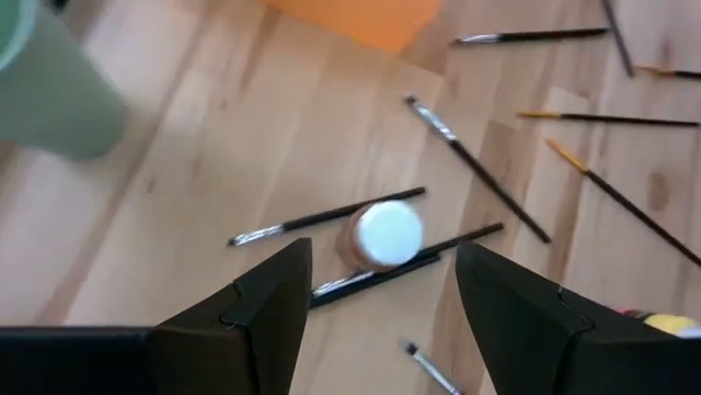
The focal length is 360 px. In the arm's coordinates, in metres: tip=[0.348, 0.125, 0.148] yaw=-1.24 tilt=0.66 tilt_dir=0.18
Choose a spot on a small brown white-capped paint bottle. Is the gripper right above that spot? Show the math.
Small brown white-capped paint bottle: pixel (380, 239)
Where the gripper would land: (346, 289)
Gap right in the image ≈ 0.005 m
Gap up in the image ≈ 0.014 m
Image right, in the arm's axes = (cos(yaw), sin(yaw)) = (cos(-1.24), sin(-1.24)) = (0.325, -0.946)
Image up, in the arm's axes = (-sin(yaw), cos(yaw)) = (0.946, 0.325)
Move = gap right × image right + gap up × image up = 0.005 × (0.325, -0.946) + 0.014 × (0.946, 0.325) = (0.015, 0.000) m
New position = tip + move = (0.348, 0.125) + (0.015, 0.000) = (0.363, 0.125) m
Distance to move = √(0.015² + 0.000²) = 0.015 m
Lined up (within 0.02 m)? 0.015 < 0.02, so yes
